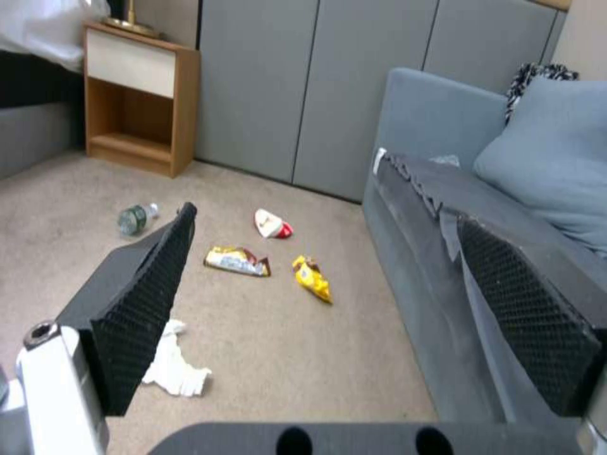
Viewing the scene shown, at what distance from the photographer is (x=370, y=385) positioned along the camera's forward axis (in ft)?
2.185

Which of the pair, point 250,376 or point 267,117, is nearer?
point 250,376

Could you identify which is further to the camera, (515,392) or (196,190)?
(196,190)

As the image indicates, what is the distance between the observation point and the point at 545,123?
1014 mm

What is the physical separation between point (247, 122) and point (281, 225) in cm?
66.0

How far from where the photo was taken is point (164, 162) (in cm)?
136.8

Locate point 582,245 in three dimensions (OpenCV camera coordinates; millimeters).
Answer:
(715, 36, 781)

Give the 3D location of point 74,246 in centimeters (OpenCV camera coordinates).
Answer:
(-61.9, 3.8, 82.0)

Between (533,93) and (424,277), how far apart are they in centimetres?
86.9

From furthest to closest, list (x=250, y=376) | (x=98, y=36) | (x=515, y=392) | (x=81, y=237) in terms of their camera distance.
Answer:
(x=98, y=36) > (x=81, y=237) > (x=250, y=376) > (x=515, y=392)

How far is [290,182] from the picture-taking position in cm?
168.0

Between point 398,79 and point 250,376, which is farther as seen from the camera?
point 398,79

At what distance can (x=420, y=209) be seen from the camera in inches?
30.69

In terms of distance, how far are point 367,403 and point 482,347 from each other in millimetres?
259

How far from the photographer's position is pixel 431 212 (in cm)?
71.0

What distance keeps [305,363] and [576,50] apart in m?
1.583

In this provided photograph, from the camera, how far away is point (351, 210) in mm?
1591

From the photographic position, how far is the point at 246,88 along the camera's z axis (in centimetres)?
156.1

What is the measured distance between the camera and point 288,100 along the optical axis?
1574mm

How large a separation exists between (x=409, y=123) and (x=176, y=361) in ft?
3.966

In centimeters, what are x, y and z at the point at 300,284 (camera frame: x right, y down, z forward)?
(-1.3, 12.8, 92.7)

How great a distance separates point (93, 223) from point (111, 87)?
2.366ft

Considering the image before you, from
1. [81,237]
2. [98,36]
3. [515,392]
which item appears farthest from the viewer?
[98,36]
